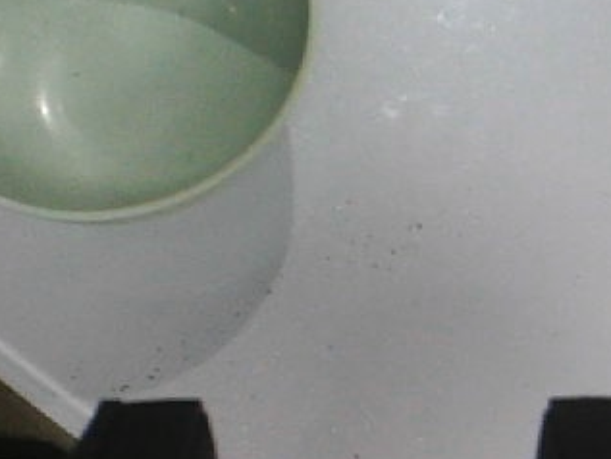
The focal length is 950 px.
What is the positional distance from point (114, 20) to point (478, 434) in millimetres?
191

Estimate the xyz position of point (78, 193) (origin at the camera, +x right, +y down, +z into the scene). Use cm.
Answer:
(-7.4, -1.2, 31.6)

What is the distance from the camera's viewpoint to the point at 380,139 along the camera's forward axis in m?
0.34

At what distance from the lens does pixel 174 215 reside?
338 millimetres

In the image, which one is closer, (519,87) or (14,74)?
(14,74)

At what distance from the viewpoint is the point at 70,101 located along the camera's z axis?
0.33m

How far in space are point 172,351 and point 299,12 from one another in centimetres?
12.2

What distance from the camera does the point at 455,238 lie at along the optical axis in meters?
0.33

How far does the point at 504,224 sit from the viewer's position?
0.34 metres

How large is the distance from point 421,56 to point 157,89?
0.10 meters

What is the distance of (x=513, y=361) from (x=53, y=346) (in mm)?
157

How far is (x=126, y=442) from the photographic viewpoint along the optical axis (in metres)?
0.10

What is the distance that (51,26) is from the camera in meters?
0.33

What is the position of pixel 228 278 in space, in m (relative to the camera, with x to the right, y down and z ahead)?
(-0.027, 0.017, 0.332)

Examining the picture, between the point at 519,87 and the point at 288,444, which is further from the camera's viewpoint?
the point at 519,87

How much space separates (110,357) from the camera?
0.33 metres

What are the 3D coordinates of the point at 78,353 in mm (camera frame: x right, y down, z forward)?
(-77, 42, 327)

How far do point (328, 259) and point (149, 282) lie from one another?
6.3cm

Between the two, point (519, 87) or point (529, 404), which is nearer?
point (529, 404)

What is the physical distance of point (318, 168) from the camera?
34.2 centimetres

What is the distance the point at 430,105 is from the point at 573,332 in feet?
0.32
